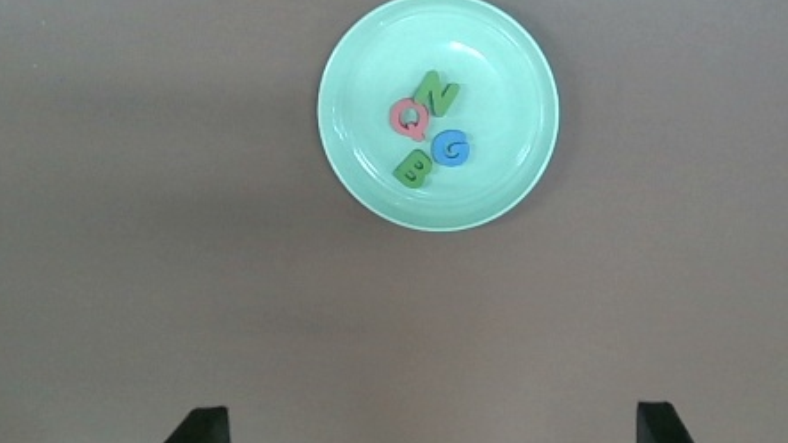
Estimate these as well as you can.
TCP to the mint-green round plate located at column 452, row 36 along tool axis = 0.425 meters
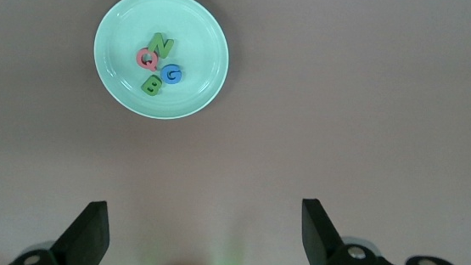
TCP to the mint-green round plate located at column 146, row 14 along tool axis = 0.334 meters
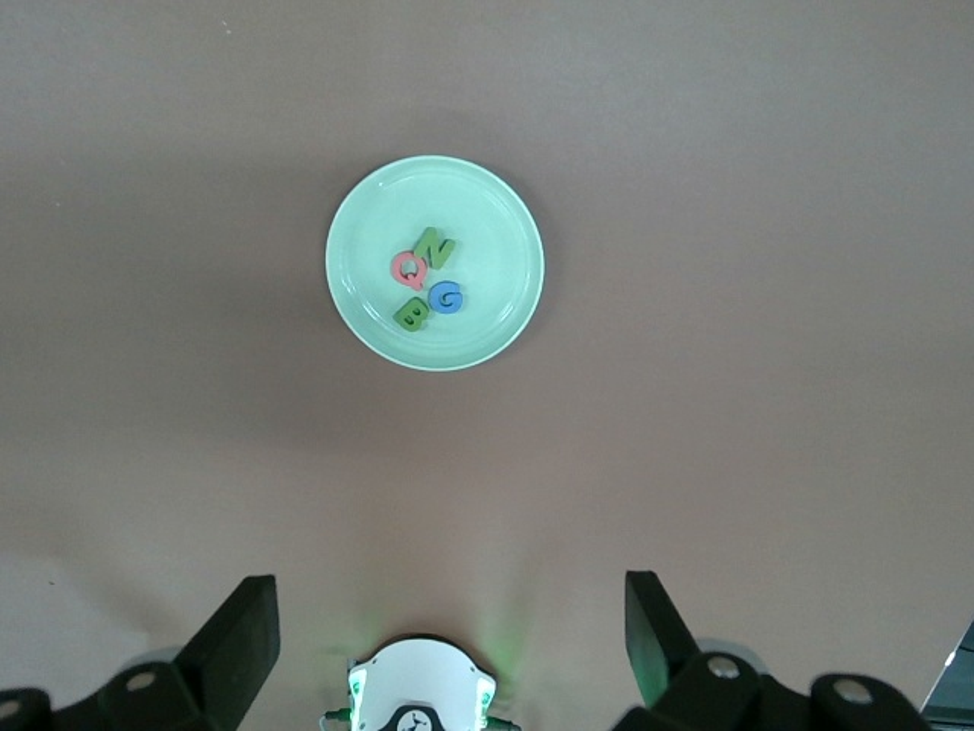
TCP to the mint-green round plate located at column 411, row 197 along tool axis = 0.390 meters
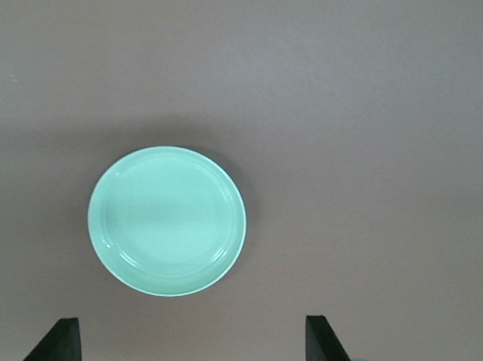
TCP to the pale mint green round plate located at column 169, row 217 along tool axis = 0.335 meters
